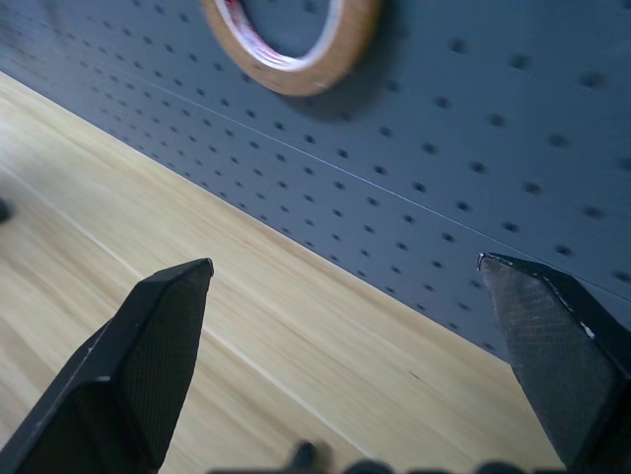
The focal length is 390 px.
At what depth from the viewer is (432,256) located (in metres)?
0.23

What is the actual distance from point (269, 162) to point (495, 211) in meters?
0.15

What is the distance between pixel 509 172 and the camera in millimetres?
170

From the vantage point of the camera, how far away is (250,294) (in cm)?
27.8

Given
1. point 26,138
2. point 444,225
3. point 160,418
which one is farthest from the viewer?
point 26,138

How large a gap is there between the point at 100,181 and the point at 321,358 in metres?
0.26

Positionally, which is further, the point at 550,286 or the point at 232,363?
the point at 232,363

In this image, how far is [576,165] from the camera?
0.499 ft

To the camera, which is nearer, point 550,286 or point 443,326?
point 550,286

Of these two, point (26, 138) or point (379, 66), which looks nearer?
point (379, 66)

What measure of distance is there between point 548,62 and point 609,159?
44 mm

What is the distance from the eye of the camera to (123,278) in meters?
0.29

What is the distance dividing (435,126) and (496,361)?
0.16m

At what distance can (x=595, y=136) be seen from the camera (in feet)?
0.47

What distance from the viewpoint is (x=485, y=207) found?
7.42 inches

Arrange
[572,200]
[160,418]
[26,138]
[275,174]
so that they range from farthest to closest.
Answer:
[26,138] > [275,174] > [572,200] > [160,418]

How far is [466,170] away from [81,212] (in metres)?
0.30

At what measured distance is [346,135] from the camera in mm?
211

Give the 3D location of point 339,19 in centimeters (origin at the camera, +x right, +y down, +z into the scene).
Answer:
(1.2, -9.1, 16.1)

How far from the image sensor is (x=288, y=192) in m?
0.28

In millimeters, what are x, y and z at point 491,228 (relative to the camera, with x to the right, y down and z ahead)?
(91, -4, 194)

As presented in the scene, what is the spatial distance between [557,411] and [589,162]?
0.12 meters

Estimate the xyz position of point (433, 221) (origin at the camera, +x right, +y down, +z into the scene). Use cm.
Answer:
(6.7, -0.8, 21.3)
